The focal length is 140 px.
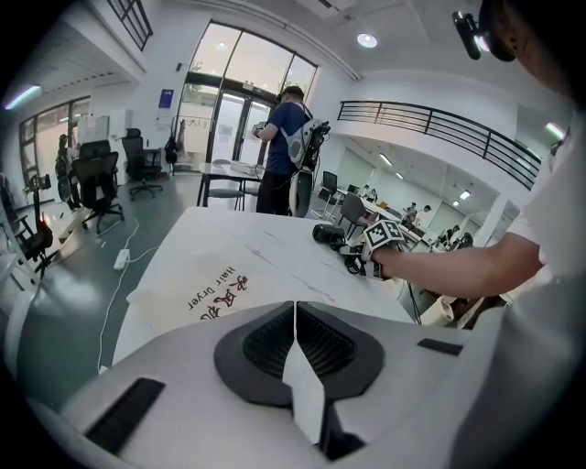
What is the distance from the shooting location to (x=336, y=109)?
3.947m

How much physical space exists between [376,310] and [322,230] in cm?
32.4

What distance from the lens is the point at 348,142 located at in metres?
4.848

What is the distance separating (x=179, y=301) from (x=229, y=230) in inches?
12.20

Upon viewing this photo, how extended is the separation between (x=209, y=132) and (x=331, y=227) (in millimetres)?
4249

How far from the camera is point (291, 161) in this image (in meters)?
1.053

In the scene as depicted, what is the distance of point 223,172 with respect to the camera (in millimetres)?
1243

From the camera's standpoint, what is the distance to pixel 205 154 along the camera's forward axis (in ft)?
10.172

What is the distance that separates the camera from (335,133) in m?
4.264

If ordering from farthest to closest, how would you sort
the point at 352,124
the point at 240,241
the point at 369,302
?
the point at 352,124
the point at 240,241
the point at 369,302

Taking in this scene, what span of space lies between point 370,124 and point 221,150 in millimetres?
4506

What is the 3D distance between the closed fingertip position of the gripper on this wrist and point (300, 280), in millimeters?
261

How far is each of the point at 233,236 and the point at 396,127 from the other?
4.741 meters

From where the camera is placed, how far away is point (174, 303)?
0.168 metres

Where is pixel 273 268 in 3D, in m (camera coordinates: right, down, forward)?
(-0.058, 0.098, 0.371)

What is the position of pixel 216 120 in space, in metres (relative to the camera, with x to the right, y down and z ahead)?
(-2.078, -3.017, 2.781)

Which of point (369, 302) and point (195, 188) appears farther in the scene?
point (195, 188)

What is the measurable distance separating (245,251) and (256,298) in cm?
19.7

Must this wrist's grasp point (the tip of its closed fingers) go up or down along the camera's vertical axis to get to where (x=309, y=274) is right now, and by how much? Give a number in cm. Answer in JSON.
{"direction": "down", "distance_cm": 6.6}

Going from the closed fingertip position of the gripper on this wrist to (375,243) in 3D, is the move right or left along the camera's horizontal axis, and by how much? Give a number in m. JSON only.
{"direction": "right", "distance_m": 0.216}

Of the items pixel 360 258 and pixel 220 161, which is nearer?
pixel 360 258

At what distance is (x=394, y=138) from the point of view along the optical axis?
2815 mm

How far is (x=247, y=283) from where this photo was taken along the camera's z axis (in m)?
0.242

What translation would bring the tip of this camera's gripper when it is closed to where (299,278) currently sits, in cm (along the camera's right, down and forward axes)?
(0.7, 7.1, 25.6)

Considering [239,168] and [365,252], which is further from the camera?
[239,168]

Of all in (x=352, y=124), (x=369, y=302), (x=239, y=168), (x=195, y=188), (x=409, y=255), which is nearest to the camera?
(x=409, y=255)

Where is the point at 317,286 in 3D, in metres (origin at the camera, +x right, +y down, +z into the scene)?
(0.062, 0.144, 0.359)
